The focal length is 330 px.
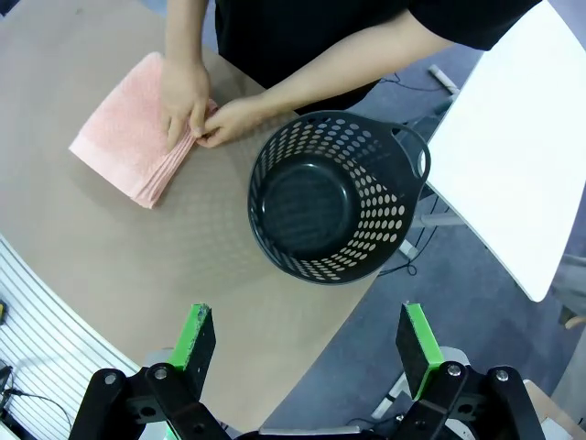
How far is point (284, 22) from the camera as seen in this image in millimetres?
481

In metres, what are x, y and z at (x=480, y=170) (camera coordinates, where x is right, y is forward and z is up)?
(0.476, 0.747, 0.140)

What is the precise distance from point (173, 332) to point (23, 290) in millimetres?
484

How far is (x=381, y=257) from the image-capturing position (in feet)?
1.597

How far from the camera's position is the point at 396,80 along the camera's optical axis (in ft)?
5.622

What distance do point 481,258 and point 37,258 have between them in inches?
82.14

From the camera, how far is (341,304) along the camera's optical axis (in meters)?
0.657

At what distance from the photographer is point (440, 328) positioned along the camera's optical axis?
5.642ft

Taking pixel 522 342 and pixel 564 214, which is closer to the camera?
pixel 564 214

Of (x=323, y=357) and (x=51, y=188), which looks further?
(x=323, y=357)

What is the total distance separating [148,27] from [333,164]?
0.517 meters

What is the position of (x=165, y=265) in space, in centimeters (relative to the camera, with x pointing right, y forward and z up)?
(-24.4, 59.5, -7.5)

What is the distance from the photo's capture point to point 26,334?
0.647 m

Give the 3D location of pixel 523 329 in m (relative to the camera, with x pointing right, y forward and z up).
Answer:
(1.612, 1.856, -0.728)

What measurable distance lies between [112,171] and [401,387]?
176.7 cm

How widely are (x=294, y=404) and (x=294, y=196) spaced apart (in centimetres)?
134.8

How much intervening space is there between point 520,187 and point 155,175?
91.3 centimetres

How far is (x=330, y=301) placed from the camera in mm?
653

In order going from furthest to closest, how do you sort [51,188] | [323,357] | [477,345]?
[477,345] → [323,357] → [51,188]

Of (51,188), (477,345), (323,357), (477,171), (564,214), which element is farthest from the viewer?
(477,345)

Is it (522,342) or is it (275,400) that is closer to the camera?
(275,400)

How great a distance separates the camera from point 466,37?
1.196 ft

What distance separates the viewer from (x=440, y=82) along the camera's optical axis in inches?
69.73
